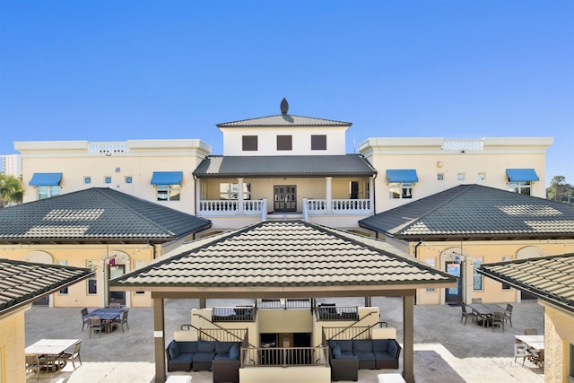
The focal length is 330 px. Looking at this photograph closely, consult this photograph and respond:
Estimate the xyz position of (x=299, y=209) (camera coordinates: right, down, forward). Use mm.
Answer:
(878, 1301, 23922)

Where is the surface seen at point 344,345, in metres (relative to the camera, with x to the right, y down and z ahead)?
(1.84, 4.91, 10.51)

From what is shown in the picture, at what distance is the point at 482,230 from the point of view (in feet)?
52.2

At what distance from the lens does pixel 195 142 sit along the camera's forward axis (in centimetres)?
2186

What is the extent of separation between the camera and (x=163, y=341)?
8.56 meters

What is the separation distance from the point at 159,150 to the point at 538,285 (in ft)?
68.2

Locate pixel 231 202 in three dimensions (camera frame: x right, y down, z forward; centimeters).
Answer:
(-366, 71, 2188)

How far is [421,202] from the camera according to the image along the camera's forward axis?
2109 cm

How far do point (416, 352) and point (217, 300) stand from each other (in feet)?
33.2

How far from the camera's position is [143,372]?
10023 mm

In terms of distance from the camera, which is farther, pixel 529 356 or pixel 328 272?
pixel 529 356

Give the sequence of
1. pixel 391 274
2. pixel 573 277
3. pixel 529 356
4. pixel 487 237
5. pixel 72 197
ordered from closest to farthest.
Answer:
1. pixel 573 277
2. pixel 391 274
3. pixel 529 356
4. pixel 487 237
5. pixel 72 197

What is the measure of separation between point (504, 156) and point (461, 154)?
111 inches

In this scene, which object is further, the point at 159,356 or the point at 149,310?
the point at 149,310

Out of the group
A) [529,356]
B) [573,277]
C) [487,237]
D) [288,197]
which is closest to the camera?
[573,277]

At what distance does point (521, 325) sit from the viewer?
1372 cm

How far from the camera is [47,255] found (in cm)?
1639

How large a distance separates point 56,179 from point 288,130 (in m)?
15.8

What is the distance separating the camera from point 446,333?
12891 millimetres

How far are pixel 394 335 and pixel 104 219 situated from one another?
14789 millimetres

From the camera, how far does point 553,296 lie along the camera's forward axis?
5.75 m

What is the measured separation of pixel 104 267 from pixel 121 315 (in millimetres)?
3883
